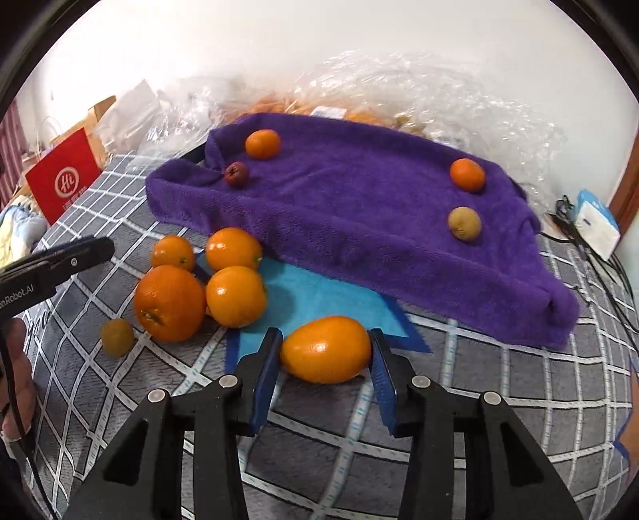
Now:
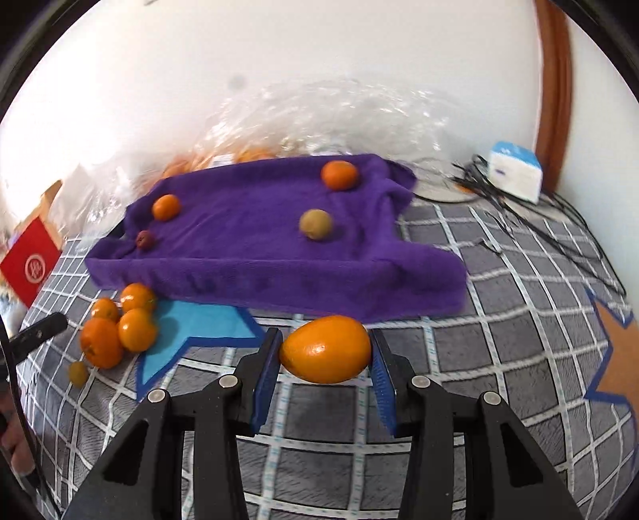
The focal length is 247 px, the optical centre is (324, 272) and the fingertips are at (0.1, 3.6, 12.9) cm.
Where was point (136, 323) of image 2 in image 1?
[239, 288]
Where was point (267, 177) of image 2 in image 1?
[386, 148]
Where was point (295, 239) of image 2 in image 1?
[437, 230]
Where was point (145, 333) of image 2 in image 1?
[252, 303]
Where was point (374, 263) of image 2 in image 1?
[539, 289]
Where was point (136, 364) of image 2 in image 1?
[223, 343]
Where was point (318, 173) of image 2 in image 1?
[446, 164]
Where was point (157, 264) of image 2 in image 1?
[280, 210]
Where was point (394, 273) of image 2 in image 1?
[547, 303]
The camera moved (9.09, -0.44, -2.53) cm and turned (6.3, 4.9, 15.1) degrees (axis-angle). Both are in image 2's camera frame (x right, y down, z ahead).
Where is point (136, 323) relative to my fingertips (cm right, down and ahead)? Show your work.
Match in image 1: (239, 288)
Lens distortion: too large to triangulate
Estimated depth ≈ 13.7 cm
Right of the camera ≈ -13.6 cm
Down from the camera ≈ 3.7 cm
Offset = (right, down, depth) − fingertips = (-13.6, 3.7, 13.7) − (0.1, 3.6, 12.9) = (-13.7, 0.1, 0.8) cm
Would closing now pinch that exact spot? no
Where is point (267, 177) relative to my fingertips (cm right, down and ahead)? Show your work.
Match in image 1: (386, 148)
Lens distortion: too large to triangulate
Estimated depth ≈ 30.5 cm
Right of the camera ≈ -7.5 cm
Down from the camera ≈ -12.5 cm
Offset = (right, down, depth) − fingertips = (-7.5, -12.5, 30.5) − (0.1, 3.6, 12.9) = (-7.6, -16.1, 17.6) cm
Would closing now pinch that exact spot? no
